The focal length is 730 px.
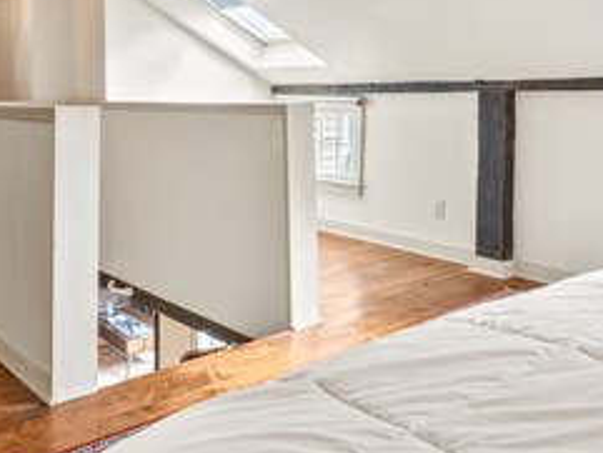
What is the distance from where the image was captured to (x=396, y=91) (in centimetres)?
474

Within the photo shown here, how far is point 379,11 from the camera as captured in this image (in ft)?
13.2

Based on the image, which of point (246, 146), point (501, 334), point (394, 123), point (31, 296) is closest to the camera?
point (501, 334)

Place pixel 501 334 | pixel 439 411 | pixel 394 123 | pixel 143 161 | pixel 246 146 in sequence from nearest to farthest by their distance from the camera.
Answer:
pixel 439 411
pixel 501 334
pixel 246 146
pixel 143 161
pixel 394 123

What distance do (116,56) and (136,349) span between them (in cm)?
206

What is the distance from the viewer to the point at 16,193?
9.31ft

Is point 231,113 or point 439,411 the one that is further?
point 231,113

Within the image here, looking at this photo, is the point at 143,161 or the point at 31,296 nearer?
the point at 31,296

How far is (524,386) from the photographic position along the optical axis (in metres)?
1.02

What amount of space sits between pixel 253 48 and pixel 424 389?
5011mm

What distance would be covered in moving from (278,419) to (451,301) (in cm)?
291

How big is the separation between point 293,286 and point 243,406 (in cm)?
223

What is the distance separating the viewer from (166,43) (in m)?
5.51

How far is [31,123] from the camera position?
8.74 ft

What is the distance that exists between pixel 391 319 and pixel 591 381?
7.98 ft

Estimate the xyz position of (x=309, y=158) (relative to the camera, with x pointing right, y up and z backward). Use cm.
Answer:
(4, 30, -308)

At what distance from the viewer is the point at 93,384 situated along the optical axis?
2715 mm

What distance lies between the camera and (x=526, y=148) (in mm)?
4041

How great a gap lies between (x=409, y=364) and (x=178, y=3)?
473cm

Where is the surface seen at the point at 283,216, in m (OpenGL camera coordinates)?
(-0.07, 0.06, -3.14)

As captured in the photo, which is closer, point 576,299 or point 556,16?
point 576,299

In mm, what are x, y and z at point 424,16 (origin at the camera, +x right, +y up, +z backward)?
(681, 1167, -3843)

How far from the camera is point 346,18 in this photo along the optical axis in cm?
428
